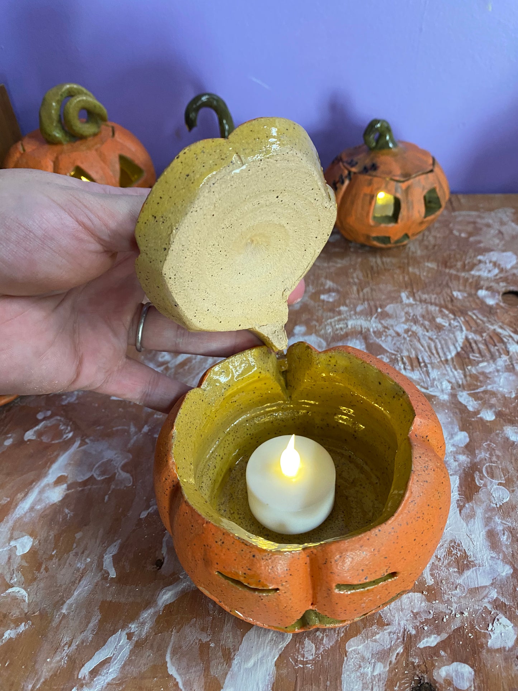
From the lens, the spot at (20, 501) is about 32.5 centimeters away.
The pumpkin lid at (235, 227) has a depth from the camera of 26.4 centimeters.
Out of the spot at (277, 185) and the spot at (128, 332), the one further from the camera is the spot at (128, 332).
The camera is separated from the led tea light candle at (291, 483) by 29.2 centimeters.
